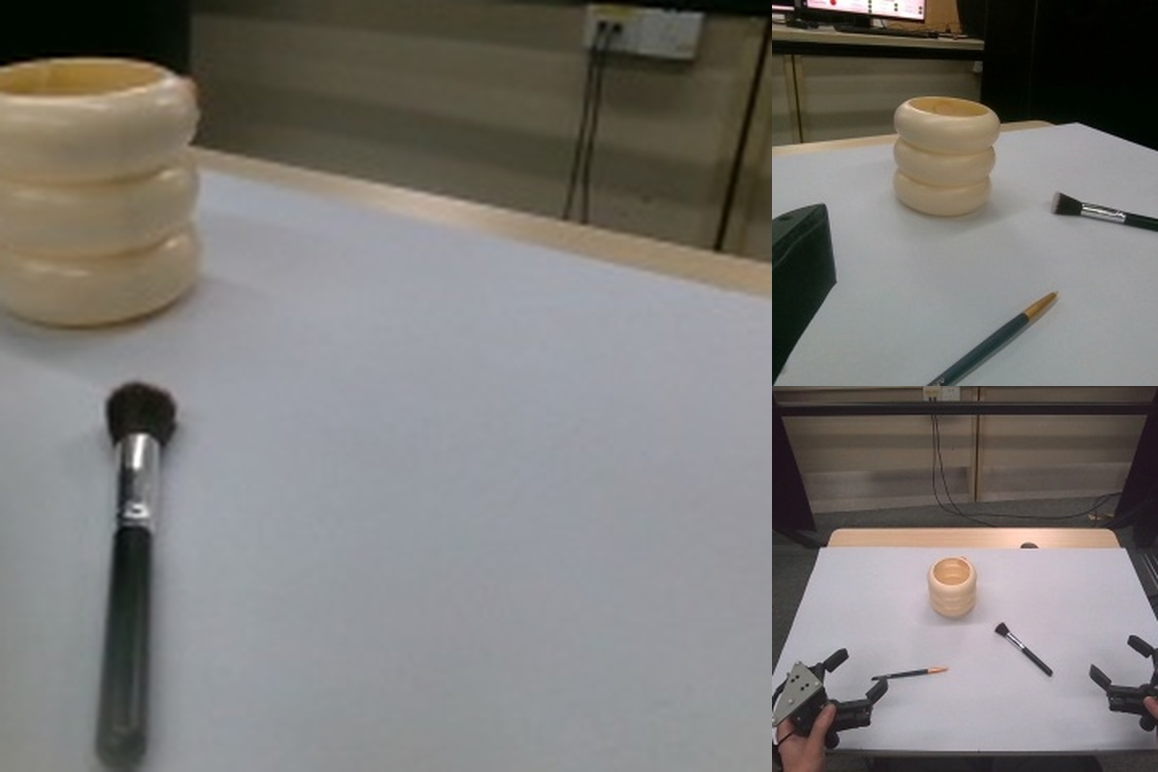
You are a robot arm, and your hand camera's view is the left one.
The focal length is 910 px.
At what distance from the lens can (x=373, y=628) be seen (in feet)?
0.802

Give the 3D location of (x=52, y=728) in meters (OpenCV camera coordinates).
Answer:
(-0.079, 0.081, 0.209)

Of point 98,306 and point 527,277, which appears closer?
point 98,306

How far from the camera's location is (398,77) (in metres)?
1.640

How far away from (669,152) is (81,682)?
1.449 metres

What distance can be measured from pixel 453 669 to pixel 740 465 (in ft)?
0.464

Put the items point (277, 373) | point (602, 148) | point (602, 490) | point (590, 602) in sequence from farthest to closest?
point (602, 148) → point (277, 373) → point (602, 490) → point (590, 602)

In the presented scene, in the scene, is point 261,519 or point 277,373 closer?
point 261,519

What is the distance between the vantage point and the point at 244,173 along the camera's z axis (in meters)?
0.641

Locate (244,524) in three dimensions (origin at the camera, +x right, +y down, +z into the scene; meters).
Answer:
(-0.044, 0.042, 0.278)

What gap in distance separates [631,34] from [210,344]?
4.082ft

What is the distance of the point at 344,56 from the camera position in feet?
5.475

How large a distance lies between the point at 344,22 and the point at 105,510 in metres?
1.536

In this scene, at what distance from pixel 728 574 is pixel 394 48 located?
1502 mm

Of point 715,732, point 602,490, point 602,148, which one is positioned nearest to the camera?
point 715,732

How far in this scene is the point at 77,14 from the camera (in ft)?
4.108

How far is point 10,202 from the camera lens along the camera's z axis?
0.350m

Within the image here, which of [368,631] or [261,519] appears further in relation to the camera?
[261,519]

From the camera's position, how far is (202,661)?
9.04 inches

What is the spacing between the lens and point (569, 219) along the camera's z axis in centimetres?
161.1

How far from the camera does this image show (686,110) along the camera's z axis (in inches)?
57.30

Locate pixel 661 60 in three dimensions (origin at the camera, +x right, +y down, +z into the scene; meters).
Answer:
(0.425, -0.507, 1.435)

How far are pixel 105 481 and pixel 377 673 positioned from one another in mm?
115
